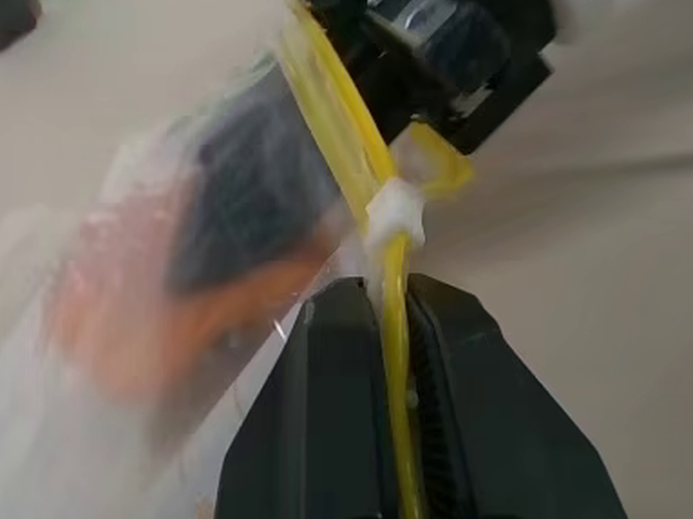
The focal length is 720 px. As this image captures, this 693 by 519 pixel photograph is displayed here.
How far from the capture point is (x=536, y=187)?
0.173 meters

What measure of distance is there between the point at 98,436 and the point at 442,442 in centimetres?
15.1

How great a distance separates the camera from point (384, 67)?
0.497ft

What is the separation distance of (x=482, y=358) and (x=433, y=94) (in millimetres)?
90

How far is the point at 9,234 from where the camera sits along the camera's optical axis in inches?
11.98

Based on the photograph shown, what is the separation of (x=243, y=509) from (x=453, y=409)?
21 millimetres

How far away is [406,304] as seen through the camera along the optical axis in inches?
3.41

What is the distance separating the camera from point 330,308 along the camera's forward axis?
8.2 centimetres

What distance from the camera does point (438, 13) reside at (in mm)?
130

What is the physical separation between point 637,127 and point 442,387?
0.126m

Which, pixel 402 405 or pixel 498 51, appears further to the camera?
pixel 498 51

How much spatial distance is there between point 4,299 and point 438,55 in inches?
8.15

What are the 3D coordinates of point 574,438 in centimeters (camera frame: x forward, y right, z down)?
(6.9, 2.1, 1.7)

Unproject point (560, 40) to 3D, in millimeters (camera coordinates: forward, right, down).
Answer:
(158, 47, -48)

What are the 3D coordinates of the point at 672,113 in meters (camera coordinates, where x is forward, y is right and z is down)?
(0.171, 0.077, -0.035)

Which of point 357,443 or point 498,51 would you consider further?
point 498,51

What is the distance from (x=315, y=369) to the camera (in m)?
0.072

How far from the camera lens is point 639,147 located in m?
0.168

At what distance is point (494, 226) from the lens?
6.69 inches

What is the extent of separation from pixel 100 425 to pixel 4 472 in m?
0.035
